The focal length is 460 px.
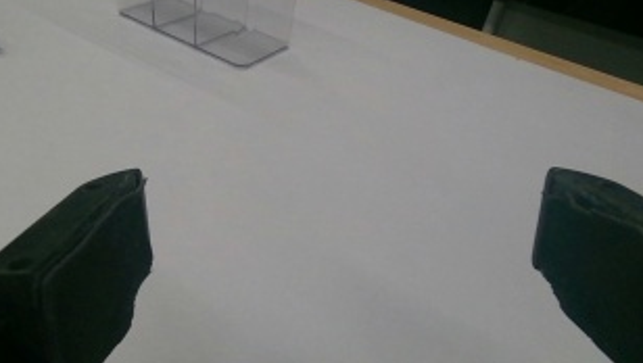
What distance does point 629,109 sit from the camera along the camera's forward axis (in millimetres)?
358

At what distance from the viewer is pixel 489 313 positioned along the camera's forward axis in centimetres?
18.8

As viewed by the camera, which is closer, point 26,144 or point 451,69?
point 26,144

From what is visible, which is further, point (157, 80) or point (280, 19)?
point (280, 19)

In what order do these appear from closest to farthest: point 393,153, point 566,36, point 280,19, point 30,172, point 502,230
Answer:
point 30,172
point 502,230
point 393,153
point 280,19
point 566,36

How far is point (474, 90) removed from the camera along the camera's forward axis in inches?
13.21

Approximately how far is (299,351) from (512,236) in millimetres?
123

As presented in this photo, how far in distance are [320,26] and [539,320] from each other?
0.283 m

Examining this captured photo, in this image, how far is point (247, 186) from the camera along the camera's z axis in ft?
0.715

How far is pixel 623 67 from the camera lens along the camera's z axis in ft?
4.933

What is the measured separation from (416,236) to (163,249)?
112 millimetres

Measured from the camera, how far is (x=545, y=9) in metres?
1.552

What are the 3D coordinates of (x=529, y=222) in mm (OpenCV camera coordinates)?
(104, 20, 234)

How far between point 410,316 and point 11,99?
9.11 inches

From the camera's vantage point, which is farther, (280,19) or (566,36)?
(566,36)

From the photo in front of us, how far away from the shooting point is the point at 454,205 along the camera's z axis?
235 millimetres

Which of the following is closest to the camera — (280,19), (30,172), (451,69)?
(30,172)

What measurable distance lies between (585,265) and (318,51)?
0.948ft

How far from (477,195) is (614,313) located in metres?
0.171

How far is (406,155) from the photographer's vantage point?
26.1cm

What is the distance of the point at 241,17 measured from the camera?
10.99 inches

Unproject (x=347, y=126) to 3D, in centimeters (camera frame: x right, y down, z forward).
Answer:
(1.5, -3.3, 27.2)

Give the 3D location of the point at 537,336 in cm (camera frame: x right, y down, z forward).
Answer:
(8.4, 6.1, 18.3)
